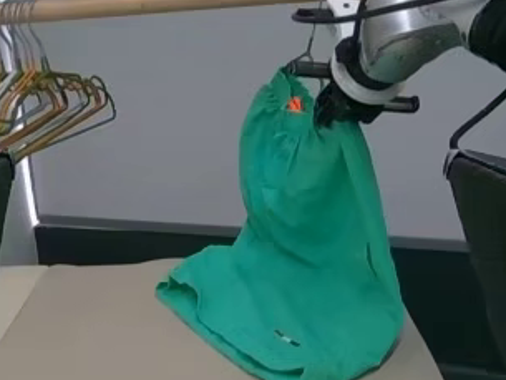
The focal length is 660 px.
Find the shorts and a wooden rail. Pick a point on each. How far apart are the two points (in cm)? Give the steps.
Shorts: at (309, 238), depth ≈ 67.5 cm
Wooden rail: at (184, 0), depth ≈ 74.6 cm
Gap across the image ≈ 28.9 cm
Depth gap = 74.6 - 67.5 = 7.1 cm
Straight-line distance = sqrt(gap across the image^2 + depth gap^2) = sqrt(28.9^2 + 7.1^2) = 29.8 cm
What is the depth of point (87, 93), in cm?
88.1
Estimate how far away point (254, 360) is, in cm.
55.5
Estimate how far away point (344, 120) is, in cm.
60.4
